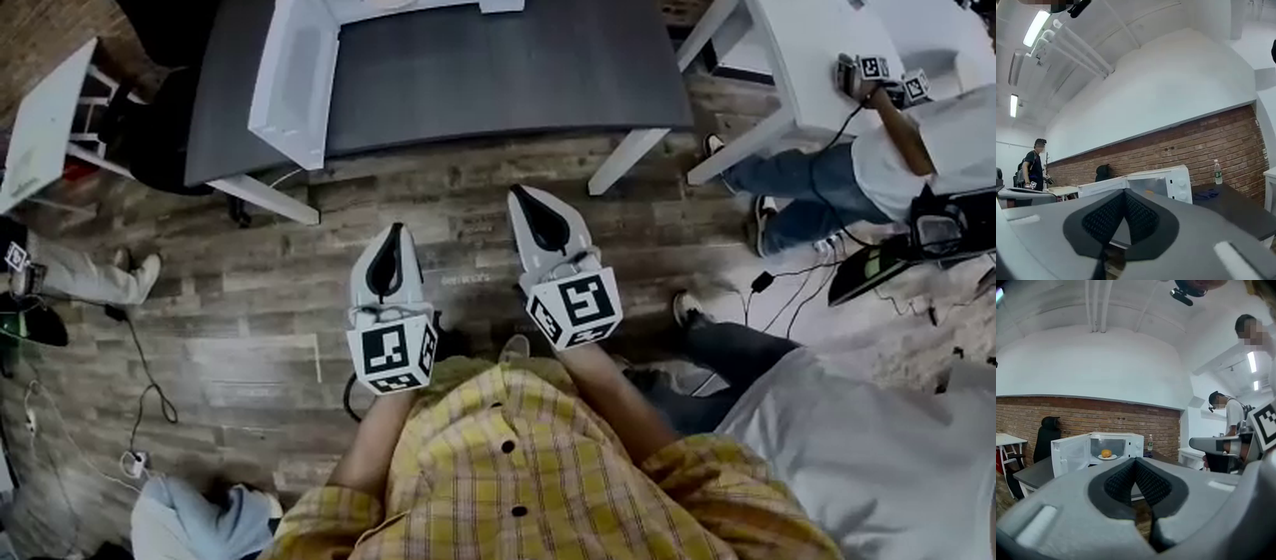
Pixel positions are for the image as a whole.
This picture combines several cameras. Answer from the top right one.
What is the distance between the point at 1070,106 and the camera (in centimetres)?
217.7

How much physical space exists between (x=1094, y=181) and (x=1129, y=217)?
5.513ft

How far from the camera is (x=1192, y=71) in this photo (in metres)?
0.919

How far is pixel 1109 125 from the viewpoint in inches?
53.33

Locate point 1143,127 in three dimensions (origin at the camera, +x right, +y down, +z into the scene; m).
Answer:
(0.092, -0.142, 1.097)

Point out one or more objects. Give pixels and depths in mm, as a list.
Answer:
- microwave (1167, 182): 557 mm

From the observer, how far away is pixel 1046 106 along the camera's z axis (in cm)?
231.1

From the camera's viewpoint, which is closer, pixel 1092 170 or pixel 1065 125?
pixel 1092 170

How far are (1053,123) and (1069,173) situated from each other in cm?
221.8

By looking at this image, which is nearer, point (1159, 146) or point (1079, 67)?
point (1159, 146)

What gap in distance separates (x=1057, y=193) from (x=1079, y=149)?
2.987ft

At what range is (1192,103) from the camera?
0.886 meters

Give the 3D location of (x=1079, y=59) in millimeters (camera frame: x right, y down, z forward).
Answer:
(-941, -1406, 1186)

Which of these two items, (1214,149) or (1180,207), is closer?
(1180,207)

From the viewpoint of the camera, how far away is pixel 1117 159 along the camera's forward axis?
133.5 centimetres

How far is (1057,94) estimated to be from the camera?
6.779 feet

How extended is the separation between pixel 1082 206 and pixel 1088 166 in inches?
70.83

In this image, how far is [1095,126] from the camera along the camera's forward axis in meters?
1.495
